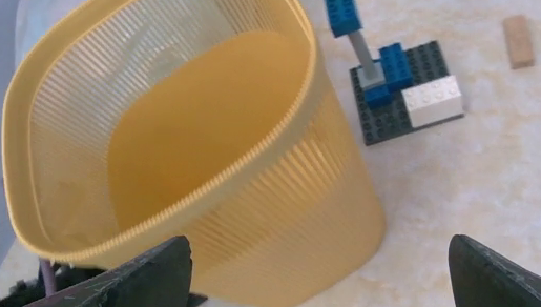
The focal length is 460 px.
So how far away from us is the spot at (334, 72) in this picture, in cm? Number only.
66.8
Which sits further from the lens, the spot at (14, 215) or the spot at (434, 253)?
spot at (434, 253)
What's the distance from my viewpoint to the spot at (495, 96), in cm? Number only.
53.8
